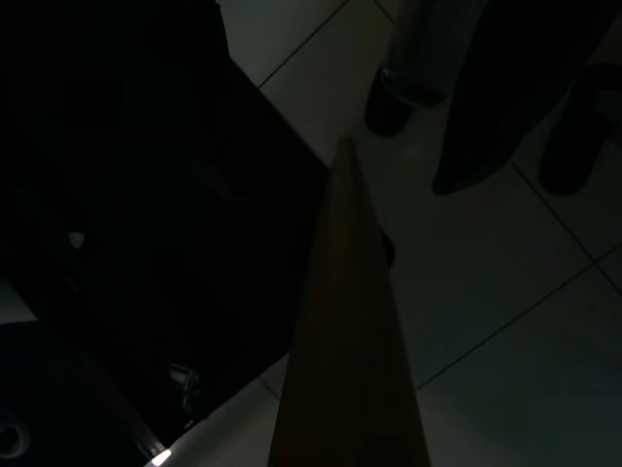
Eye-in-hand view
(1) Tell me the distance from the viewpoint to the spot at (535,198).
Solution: Depth: 618 millimeters.
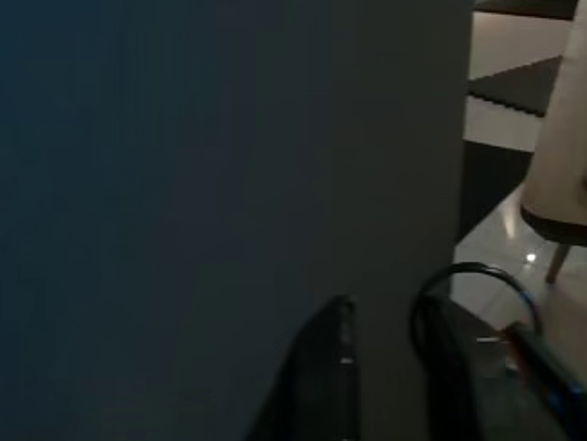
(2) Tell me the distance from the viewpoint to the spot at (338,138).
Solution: Depth: 382 millimeters.
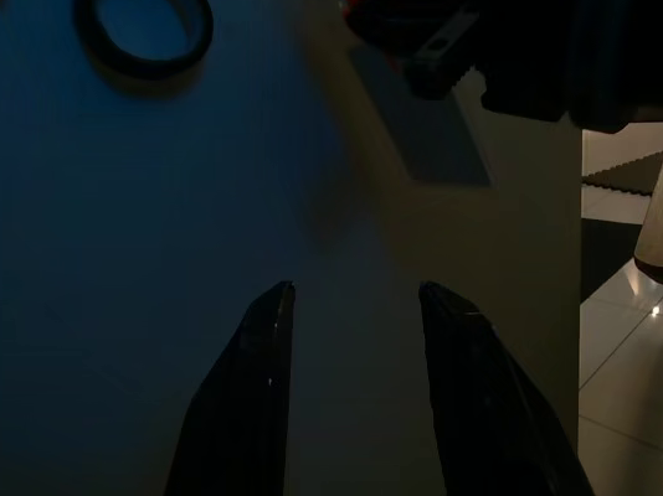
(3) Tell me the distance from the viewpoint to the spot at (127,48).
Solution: Depth: 174 millimeters.
